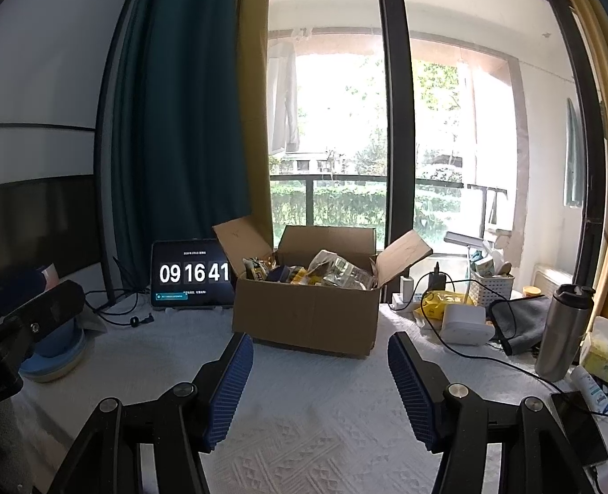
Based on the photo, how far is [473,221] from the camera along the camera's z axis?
2.01m

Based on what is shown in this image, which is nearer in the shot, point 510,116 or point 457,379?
point 457,379

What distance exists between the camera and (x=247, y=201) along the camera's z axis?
0.69 m

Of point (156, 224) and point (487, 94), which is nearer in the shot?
point (156, 224)

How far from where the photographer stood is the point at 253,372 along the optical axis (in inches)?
16.81

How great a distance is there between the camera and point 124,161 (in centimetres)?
63.1

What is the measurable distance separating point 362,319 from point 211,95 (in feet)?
2.08

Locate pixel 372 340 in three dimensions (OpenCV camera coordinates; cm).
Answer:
(12.1, 16.6, 45.7)

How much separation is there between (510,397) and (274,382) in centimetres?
39.1

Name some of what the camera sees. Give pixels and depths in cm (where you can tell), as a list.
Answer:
- tablet (190,273): 66.5 cm
- steel tumbler (562,333)
- open cardboard box (308,315): 48.5 cm

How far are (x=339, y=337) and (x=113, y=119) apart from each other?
82.1cm

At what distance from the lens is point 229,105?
0.58m

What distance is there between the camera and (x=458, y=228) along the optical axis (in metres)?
2.06

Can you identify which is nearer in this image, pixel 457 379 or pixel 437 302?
pixel 457 379

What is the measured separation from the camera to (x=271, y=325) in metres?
0.51

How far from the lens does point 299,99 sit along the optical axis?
0.76 m

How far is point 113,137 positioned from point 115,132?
0.02 metres

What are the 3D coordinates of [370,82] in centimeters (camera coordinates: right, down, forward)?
(19.3, -51.0, 71.6)
